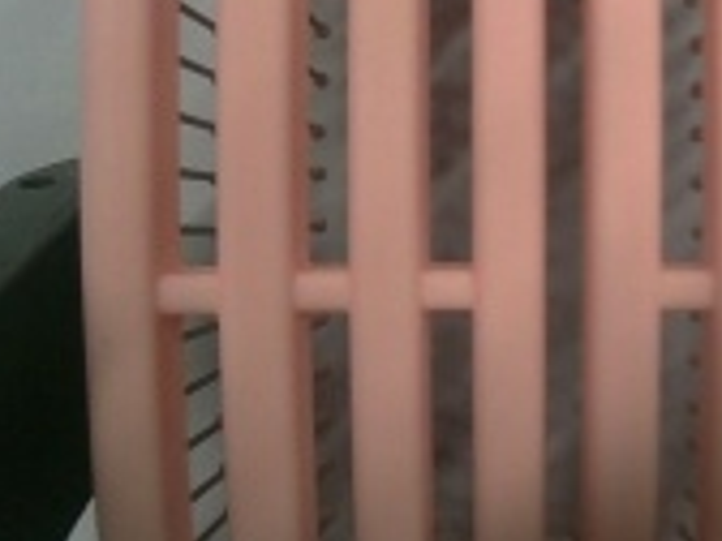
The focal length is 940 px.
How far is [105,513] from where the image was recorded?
71 mm

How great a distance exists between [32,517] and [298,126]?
3.7 centimetres

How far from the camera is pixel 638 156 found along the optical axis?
7.1cm

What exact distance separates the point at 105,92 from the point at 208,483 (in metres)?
0.053

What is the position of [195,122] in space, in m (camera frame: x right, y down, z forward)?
(-0.018, -0.016, 0.106)

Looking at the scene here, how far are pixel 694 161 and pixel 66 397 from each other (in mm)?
69

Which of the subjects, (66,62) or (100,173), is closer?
(100,173)

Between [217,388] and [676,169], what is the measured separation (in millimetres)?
58

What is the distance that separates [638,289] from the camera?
7.1 centimetres

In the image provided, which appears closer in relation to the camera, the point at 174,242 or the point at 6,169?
the point at 174,242

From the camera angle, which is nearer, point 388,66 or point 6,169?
point 388,66

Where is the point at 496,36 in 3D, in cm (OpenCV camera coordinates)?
(1.1, -1.8, 7.2)

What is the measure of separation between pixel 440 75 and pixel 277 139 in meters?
0.036

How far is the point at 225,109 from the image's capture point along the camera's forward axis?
7.3cm

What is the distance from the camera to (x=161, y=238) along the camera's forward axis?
74 millimetres

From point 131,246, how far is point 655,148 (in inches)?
1.61

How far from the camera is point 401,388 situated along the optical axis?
0.075 m

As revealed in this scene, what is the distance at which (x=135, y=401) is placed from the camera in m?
0.074

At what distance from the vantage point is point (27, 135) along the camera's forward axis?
11.0 centimetres

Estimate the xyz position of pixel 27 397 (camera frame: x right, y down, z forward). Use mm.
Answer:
(-25, 10, 76)

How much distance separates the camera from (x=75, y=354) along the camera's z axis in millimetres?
84
